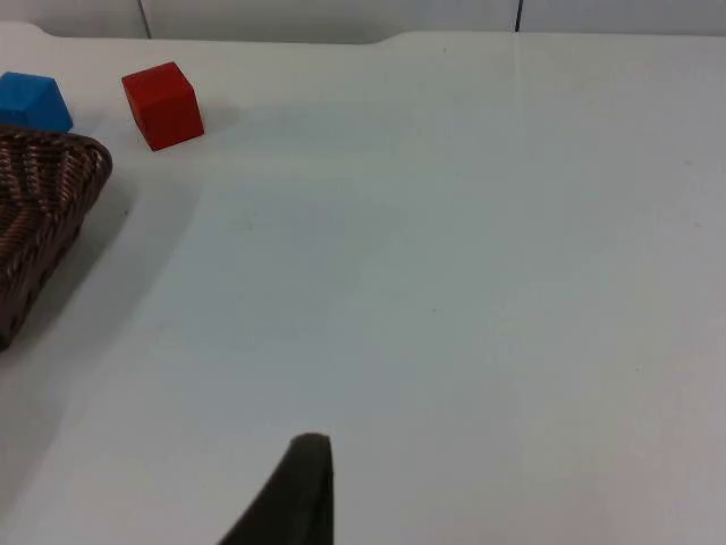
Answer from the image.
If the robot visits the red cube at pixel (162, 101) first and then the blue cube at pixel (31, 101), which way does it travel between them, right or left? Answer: left
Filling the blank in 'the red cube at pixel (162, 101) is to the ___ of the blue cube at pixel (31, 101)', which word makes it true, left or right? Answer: right
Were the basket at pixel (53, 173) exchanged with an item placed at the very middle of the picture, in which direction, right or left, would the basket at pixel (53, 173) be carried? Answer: right
